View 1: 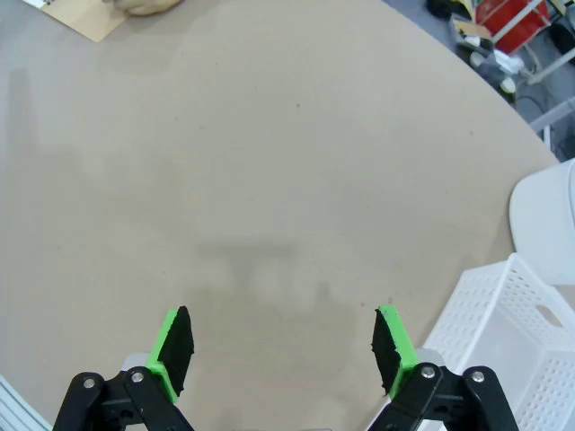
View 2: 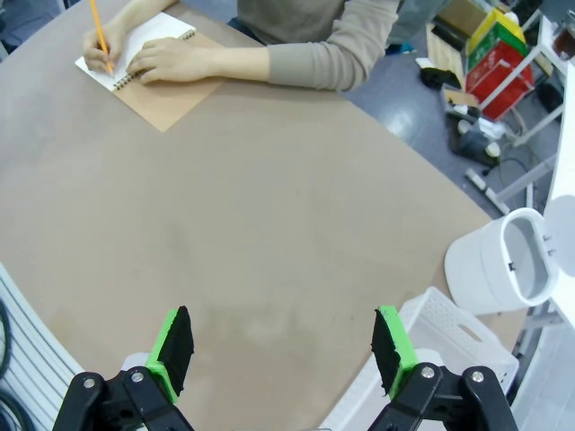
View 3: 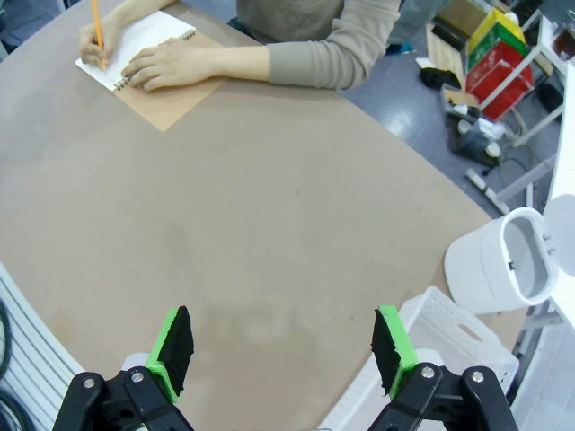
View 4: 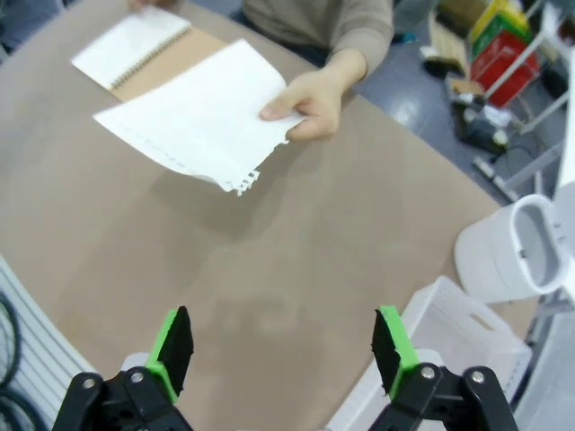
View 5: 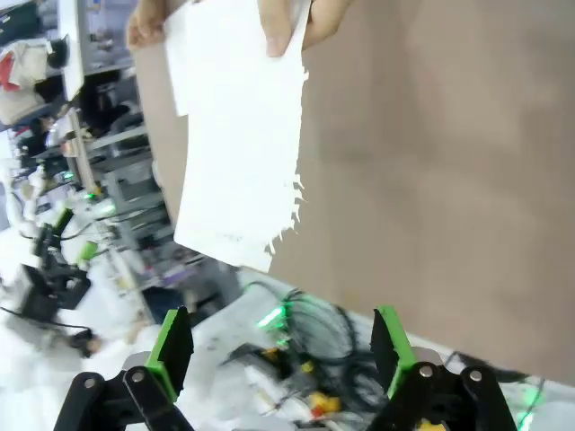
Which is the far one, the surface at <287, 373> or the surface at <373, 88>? surface at <287, 373>
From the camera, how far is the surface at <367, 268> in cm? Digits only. 42.2
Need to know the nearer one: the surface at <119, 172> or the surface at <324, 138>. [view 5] surface at <324, 138>
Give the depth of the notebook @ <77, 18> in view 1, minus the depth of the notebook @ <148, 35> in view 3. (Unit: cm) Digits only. -25.6
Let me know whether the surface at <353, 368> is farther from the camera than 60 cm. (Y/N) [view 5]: Y
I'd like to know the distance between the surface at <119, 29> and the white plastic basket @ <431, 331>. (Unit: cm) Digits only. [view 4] 78.3
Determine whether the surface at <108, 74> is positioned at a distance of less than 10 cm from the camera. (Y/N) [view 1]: N
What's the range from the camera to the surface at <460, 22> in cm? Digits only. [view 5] 22.1
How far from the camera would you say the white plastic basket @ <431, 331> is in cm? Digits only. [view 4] 42.5
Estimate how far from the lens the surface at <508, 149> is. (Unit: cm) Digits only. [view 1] 32.3
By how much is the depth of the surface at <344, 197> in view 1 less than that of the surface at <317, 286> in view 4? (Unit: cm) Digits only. 14.4
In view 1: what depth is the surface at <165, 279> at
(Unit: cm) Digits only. 24.8
